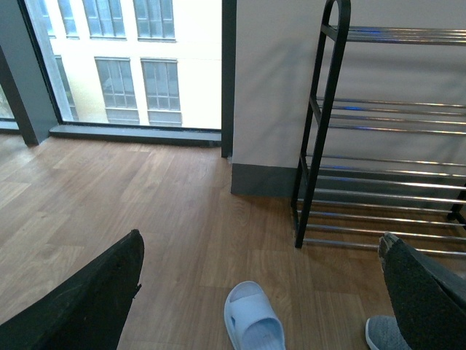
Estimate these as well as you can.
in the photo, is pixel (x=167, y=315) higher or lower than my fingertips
lower
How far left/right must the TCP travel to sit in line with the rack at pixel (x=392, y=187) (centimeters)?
3.8 cm to the right
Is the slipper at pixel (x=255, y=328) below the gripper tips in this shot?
yes
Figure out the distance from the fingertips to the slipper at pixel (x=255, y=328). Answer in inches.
2.0 in
